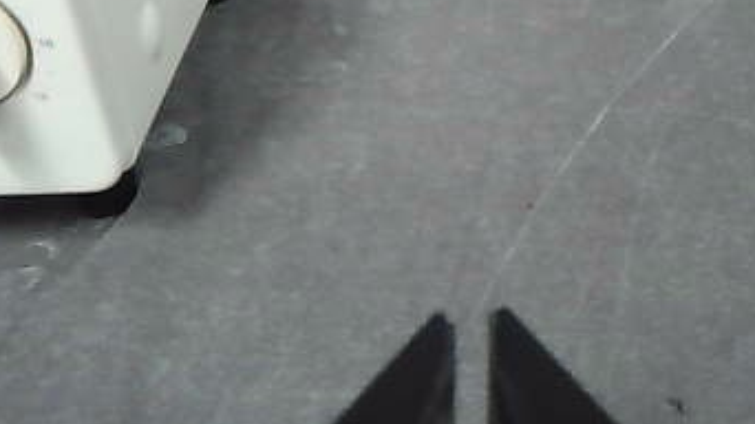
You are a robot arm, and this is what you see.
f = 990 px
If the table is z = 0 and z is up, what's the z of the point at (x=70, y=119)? It's 2.1 inches up.
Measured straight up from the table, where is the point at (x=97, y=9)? Its height is 3.2 inches.
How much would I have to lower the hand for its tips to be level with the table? The drop is 4.5 inches.
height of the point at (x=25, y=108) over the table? Its height is 2.3 inches.
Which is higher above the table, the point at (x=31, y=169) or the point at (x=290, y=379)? It's the point at (x=31, y=169).
